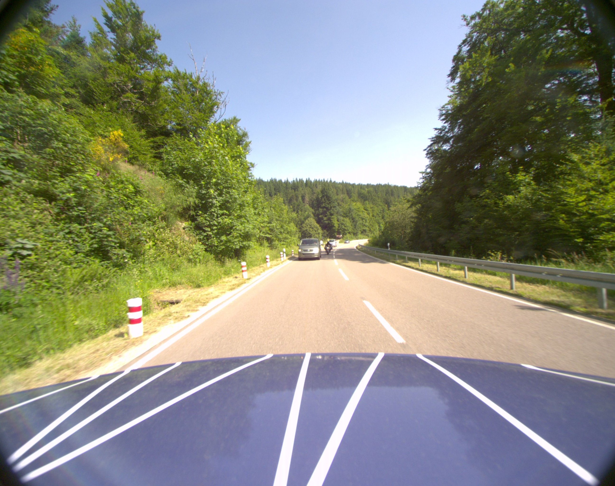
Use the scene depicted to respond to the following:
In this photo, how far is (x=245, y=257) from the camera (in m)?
14.9

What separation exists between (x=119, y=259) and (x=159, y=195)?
6308mm

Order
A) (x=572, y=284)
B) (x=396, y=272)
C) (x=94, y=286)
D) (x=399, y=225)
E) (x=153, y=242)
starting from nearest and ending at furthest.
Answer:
(x=572, y=284)
(x=94, y=286)
(x=153, y=242)
(x=396, y=272)
(x=399, y=225)

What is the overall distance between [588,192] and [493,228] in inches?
156

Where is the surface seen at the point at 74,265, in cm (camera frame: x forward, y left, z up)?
(608, 659, -57)

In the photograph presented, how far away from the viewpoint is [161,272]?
812cm

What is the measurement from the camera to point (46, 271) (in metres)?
5.29

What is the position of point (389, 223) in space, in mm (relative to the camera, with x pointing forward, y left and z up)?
(62085, -23063, 6190)

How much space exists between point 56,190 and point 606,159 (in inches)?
814

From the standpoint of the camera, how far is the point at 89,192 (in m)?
7.01

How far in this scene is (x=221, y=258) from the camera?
13061mm

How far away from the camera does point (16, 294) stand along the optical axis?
3.99 meters

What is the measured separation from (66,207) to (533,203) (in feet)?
62.0

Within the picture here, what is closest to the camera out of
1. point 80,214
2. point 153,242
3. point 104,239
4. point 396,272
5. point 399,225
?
point 80,214

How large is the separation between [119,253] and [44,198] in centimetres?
251

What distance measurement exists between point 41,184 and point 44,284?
134 inches

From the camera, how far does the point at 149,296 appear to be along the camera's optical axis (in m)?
7.07

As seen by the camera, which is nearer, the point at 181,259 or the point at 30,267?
the point at 30,267

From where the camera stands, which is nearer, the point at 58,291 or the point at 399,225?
the point at 58,291

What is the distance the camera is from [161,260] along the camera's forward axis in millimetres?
8749

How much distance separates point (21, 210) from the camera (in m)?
6.00

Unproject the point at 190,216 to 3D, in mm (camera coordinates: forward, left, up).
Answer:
(11798, 6462, 1580)
